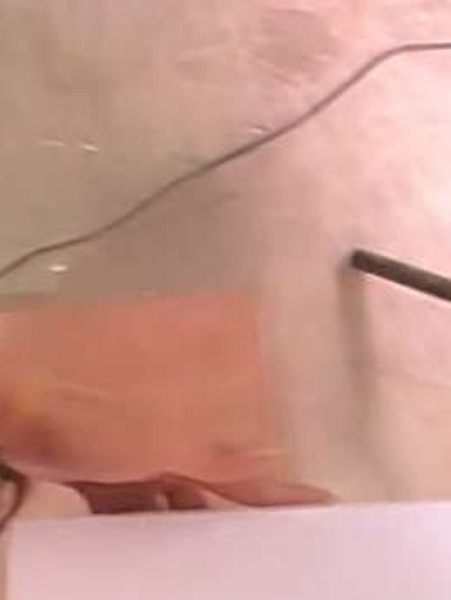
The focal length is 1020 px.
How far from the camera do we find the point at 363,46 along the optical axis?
5.143 feet

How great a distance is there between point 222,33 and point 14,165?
0.383 m

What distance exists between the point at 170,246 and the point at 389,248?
32.1 centimetres

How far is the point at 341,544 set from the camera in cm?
53.9

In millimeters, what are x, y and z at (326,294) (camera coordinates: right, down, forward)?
(146, -9, 1464)

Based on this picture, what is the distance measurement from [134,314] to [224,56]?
48.1cm

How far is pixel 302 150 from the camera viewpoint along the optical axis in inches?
59.74

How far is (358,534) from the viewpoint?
0.538 meters

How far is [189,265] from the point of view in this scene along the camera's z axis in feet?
4.873

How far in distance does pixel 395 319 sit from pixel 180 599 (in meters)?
0.952

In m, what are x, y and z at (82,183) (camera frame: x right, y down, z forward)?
(-0.212, -0.174, 1.514)

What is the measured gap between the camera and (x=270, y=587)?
0.542 meters

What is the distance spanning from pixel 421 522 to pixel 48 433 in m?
0.197

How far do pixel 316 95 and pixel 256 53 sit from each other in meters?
0.116

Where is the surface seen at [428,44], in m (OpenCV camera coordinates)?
(0.317, -0.399, 1.555)

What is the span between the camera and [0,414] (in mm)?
485

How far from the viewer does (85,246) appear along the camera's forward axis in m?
1.494

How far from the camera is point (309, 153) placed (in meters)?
1.517
